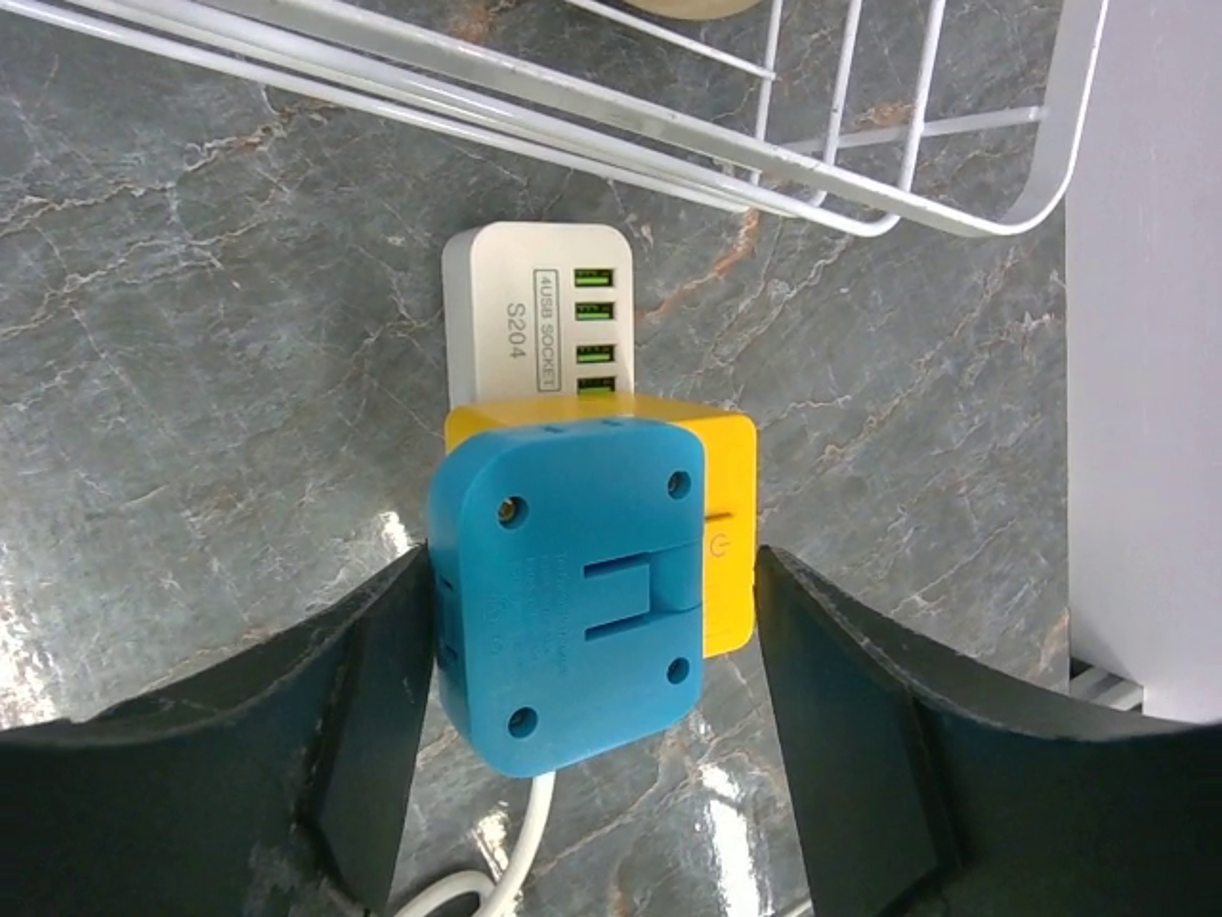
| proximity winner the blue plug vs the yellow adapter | blue plug |
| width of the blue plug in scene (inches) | 2.1 |
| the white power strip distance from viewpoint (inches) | 7.9 |
